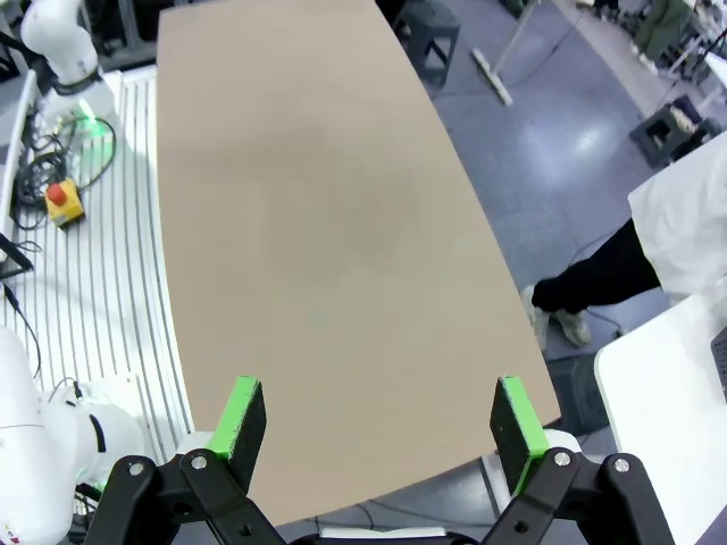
Measured in 3D, the distance from the spot at column 187, row 391 to the spot at column 436, row 218 is 52.8 cm.
The camera is separated from the spot at column 218, row 221 by 67.1 cm.
Of the spot at column 348, row 211 and the spot at column 548, row 199, the one sitting further away is the spot at column 548, row 199.
As for the spot at column 187, row 391 and the spot at column 360, row 141, the farther away is the spot at column 360, row 141.
The spot at column 47, row 392 is at a depth of 61.8 cm.
distance from the spot at column 360, row 141 to the spot at column 548, row 199 is roughly 161.4 cm
In this image, the depth of the spot at column 436, row 218 is roughly 76.3 cm.
